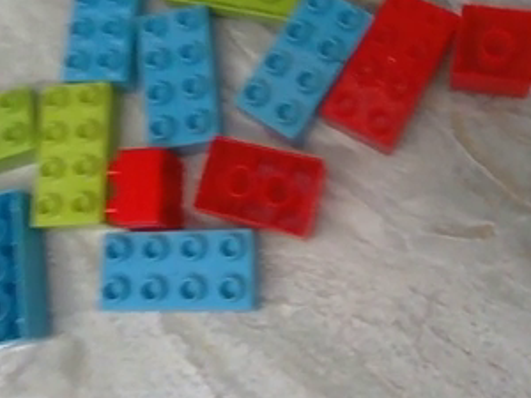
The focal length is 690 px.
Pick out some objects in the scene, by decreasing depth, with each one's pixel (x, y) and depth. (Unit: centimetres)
1. green toy brick: [76, 121]; 30.7 cm
2. blue toy brick: [177, 64]; 30.5 cm
3. red toy brick: [252, 184]; 28.0 cm
4. red toy brick: [146, 184]; 27.8 cm
5. blue toy brick: [215, 269]; 27.5 cm

